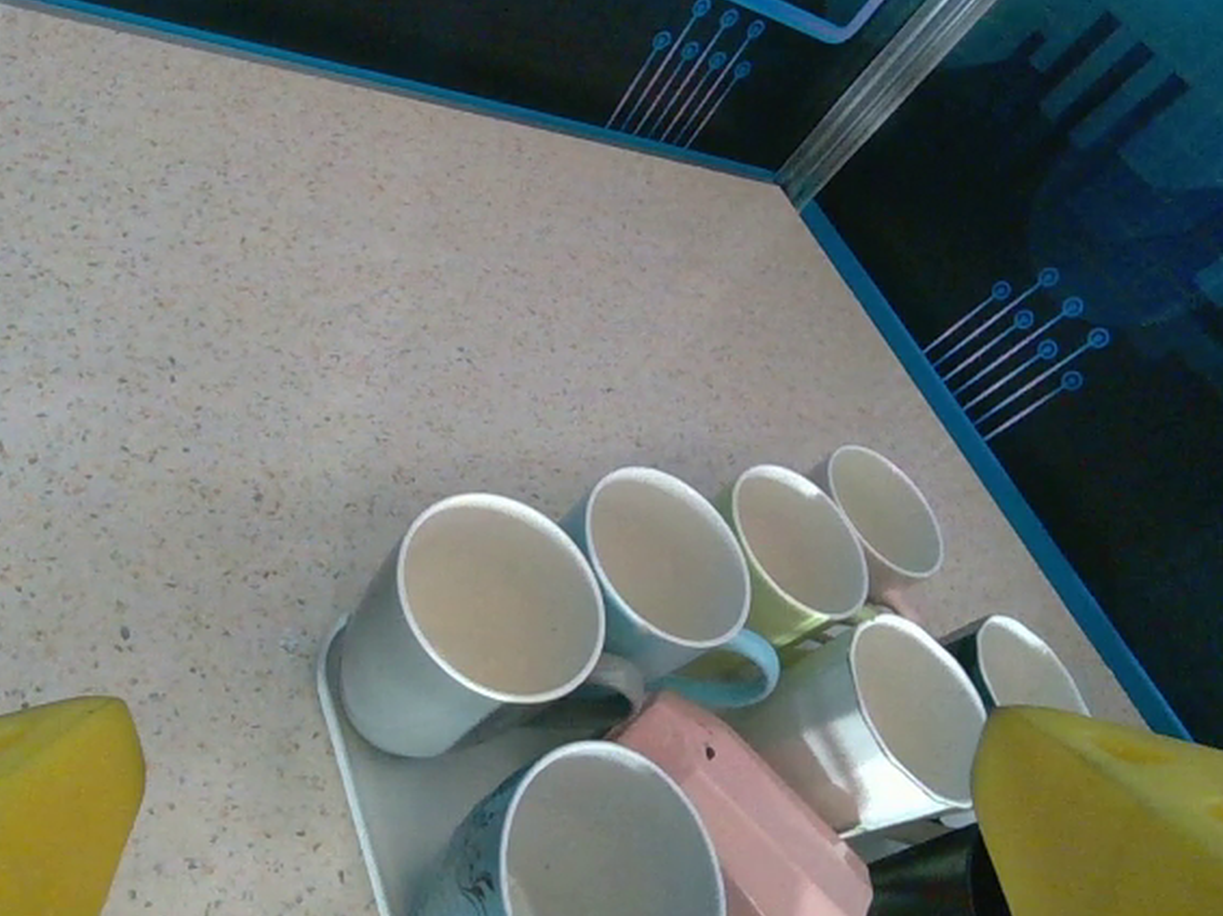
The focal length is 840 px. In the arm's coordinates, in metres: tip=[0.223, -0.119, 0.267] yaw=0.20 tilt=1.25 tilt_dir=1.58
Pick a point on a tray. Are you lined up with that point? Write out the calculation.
Tray: at (409, 802)
Spot straight below the gripper: below the image
Offset right in the image ~ 0.076 m
Offset up in the image ~ 0.079 m
Image right, in the arm's axes = (cos(yaw), sin(yaw)) = (cos(0.20), sin(0.20)) = (0.980, 0.199)
Image up, in the arm's axes = (-sin(yaw), cos(yaw)) = (-0.199, 0.980)
Move = offset right * image right + offset up * image up = 0.076 * (0.980, 0.199) + 0.079 * (-0.199, 0.980) = (0.059, 0.093) m
Target = tip + move = (0.223, -0.119) + (0.059, 0.093) = (0.282, -0.026) m
Length of the move = sqrt(0.059**2 + 0.093**2) = 0.110 m
Lined up (within 0.02 m)? 0.110 >= 0.02, so no
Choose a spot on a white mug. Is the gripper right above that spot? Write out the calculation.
White mug: at (478, 625)
Spot straight below the gripper: below the image
Offset right in the image ~ 0.073 m
Offset up in the image ~ 0.128 m
Image right, in the arm's axes = (cos(yaw), sin(yaw)) = (cos(0.20), sin(0.20)) = (0.980, 0.199)
Image up, in the arm's axes = (-sin(yaw), cos(yaw)) = (-0.199, 0.980)
Move = offset right * image right + offset up * image up = 0.073 * (0.980, 0.199) + 0.128 * (-0.199, 0.980) = (0.046, 0.140) m
Target = tip + move = (0.223, -0.119) + (0.046, 0.140) = (0.269, 0.021) m
Length of the move = sqrt(0.046**2 + 0.140**2) = 0.147 m
Lined up (within 0.02 m)? 0.147 >= 0.02, so no
